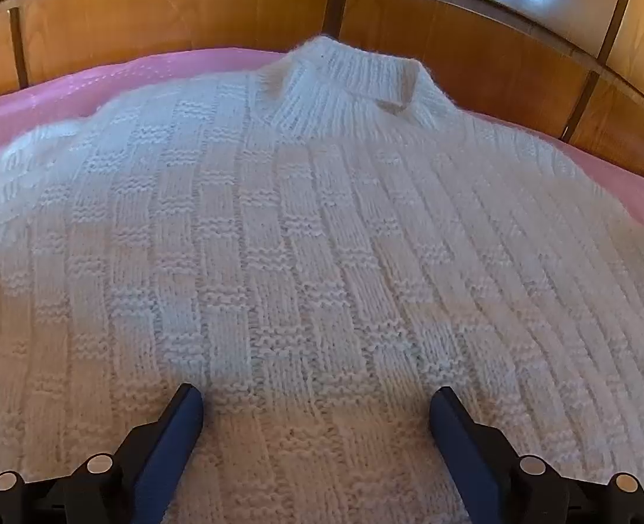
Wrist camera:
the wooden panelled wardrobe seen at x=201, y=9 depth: 302 millimetres.
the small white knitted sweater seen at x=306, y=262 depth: 135 millimetres.
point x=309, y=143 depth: 184 millimetres.
